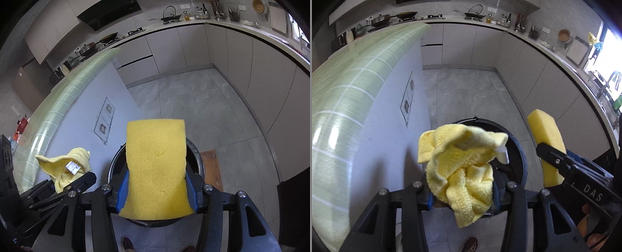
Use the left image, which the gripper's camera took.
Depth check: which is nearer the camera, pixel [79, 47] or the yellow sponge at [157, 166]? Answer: The yellow sponge at [157, 166].
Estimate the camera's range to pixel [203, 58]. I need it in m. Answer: 1.41 m.
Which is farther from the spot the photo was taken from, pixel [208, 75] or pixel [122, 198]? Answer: Pixel [208, 75].
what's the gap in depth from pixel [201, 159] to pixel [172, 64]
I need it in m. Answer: 1.31 m.
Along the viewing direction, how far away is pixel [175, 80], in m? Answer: 1.61 m.
